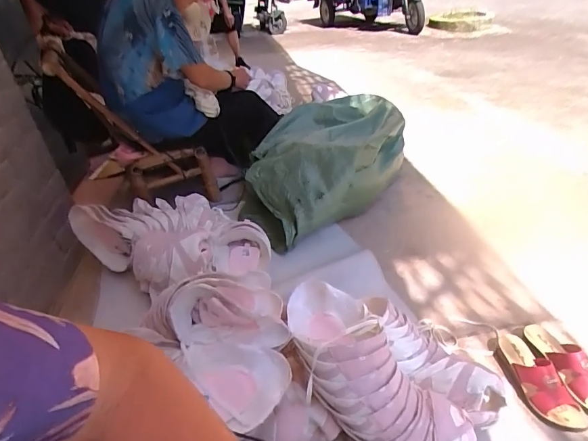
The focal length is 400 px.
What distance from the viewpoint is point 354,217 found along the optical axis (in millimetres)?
1463

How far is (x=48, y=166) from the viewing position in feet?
3.87

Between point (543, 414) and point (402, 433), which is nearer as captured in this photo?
point (402, 433)

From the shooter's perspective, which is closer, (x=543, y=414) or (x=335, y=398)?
(x=335, y=398)

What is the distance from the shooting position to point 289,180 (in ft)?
4.08

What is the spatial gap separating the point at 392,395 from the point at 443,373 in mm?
144

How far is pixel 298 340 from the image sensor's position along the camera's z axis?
71.1cm

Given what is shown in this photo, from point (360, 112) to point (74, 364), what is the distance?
4.751 feet

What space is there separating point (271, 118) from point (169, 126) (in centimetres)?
43.0

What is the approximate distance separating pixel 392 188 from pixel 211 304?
94.9 cm

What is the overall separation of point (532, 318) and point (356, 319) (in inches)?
21.57

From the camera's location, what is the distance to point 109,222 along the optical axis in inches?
44.15

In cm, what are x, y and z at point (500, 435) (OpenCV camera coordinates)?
(39.2, 40.9, 73.0)

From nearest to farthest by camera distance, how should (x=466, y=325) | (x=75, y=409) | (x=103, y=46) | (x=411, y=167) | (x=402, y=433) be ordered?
(x=75, y=409) < (x=402, y=433) < (x=466, y=325) < (x=103, y=46) < (x=411, y=167)

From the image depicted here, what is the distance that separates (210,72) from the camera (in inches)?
53.72

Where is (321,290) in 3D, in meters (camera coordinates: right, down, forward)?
(0.054, 0.135, 0.771)

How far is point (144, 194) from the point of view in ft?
4.57

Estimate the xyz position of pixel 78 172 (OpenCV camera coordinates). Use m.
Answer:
(-0.764, -0.171, 1.493)

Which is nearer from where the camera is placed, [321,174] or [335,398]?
[335,398]

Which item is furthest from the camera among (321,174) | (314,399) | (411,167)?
(411,167)

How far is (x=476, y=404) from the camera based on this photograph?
69.3 centimetres

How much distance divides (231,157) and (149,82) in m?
0.42

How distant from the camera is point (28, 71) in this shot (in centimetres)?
131.5
